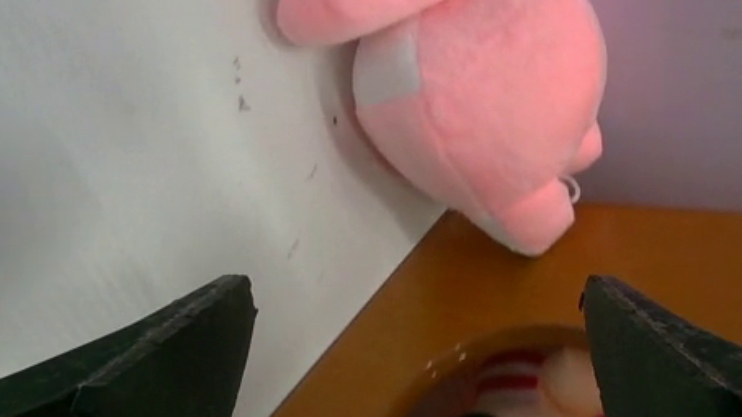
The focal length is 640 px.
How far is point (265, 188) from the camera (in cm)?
21.0
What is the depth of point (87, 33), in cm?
15.9
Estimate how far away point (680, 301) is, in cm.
21.3
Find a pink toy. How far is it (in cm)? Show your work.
Location: (479, 62)
Edges: (300, 44), (594, 20)
Apparent span = sqrt((594 - 300)**2 + (44 - 20)**2) = 295 px
Actual span ~ 10.2 cm
Distance from the camera = focal length * actual span / apparent span = 640 * 10.2 / 295 = 22.1 cm
